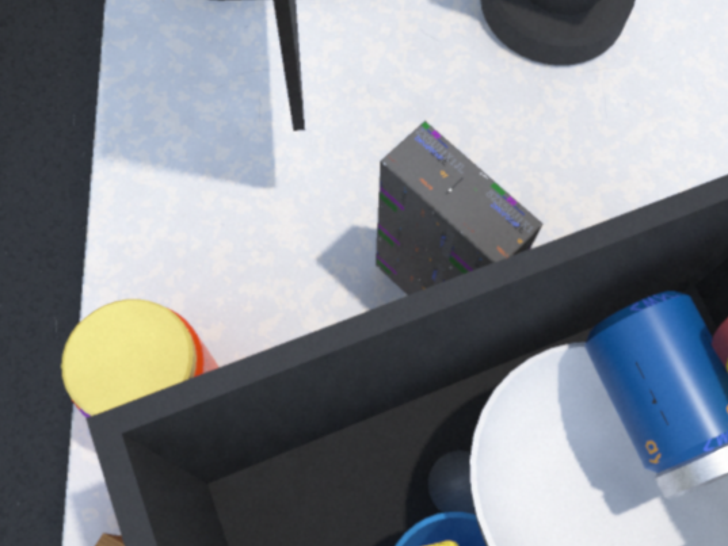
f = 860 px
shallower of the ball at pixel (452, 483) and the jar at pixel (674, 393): jar
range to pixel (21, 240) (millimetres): 1510
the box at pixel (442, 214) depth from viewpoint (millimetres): 462
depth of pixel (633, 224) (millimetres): 408
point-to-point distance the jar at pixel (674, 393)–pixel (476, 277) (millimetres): 131
